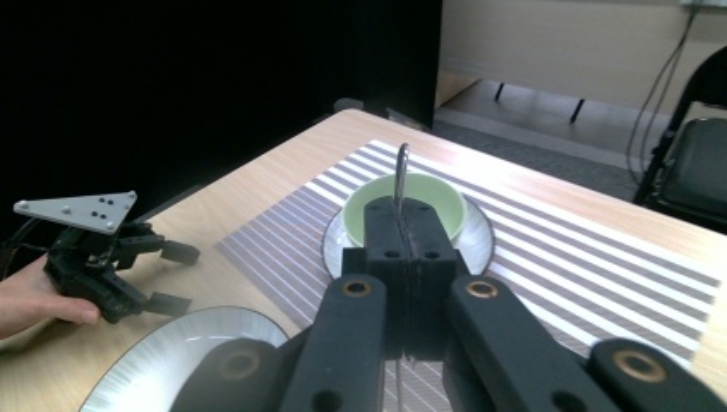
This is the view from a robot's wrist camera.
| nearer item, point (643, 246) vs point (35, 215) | point (35, 215) |
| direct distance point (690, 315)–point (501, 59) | 150.9 centimeters |
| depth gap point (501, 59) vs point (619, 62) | 29.9 centimeters |
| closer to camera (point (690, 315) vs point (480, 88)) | point (690, 315) |
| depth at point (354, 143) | 61.4 centimeters |
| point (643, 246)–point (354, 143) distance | 40.9 centimeters |
